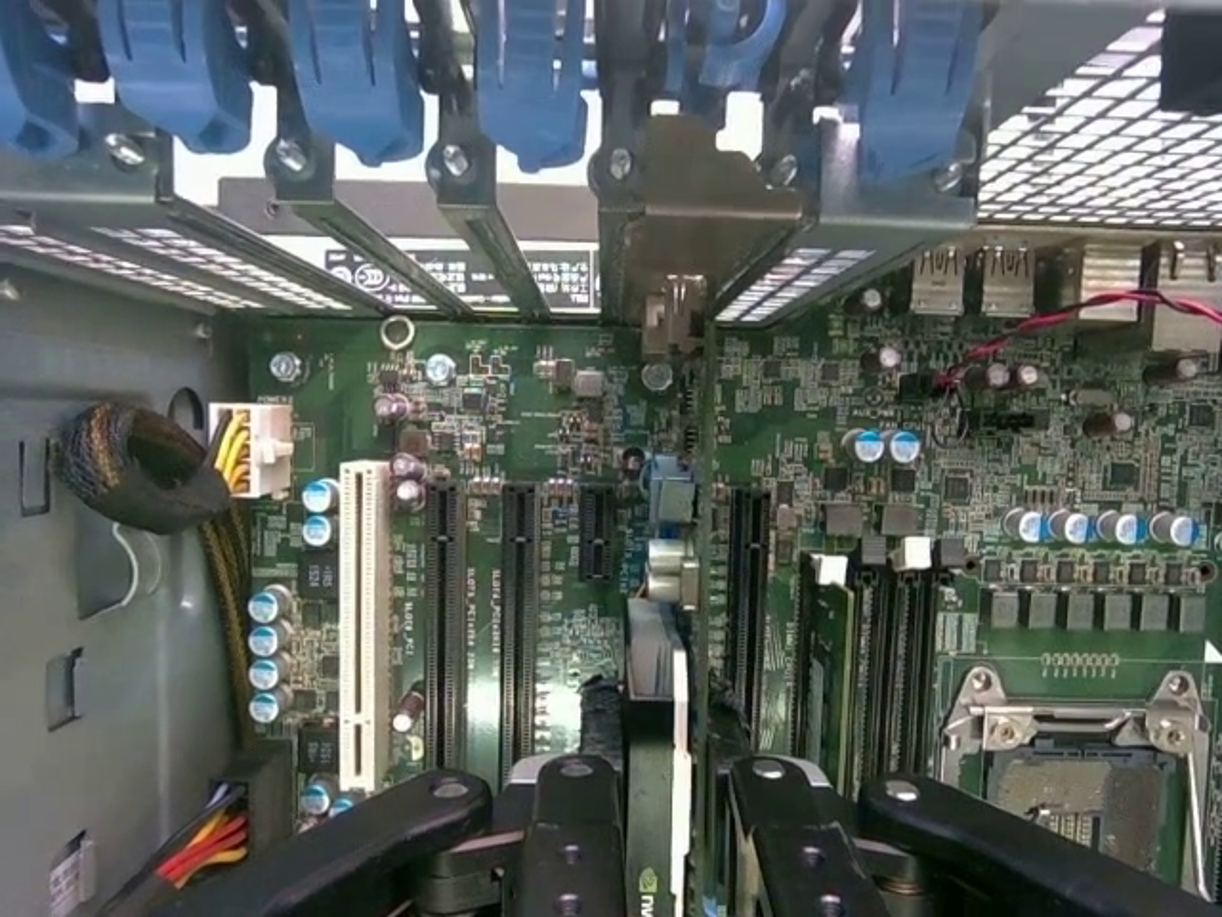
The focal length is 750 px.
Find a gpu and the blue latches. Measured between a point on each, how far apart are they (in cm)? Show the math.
Gpu: pixel (659, 669), depth: about 13.6 cm
Blue latches: pixel (537, 79), depth: about 8.0 cm
Difference across the image: about 8.0 cm
Depth difference = 13.6 - 8.0 = 5.6 cm
Total distance = sqrt(difference across the image^2 + depth difference^2) = sqrt(8.0^2 + 5.6^2) = 9.8 cm
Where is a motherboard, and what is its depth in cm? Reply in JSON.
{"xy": [1127, 480], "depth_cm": 20.4}
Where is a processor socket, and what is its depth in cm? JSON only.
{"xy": [1070, 755], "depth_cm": 20.8}
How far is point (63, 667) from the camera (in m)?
0.146
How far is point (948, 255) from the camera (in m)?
0.185
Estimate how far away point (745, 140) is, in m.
0.093
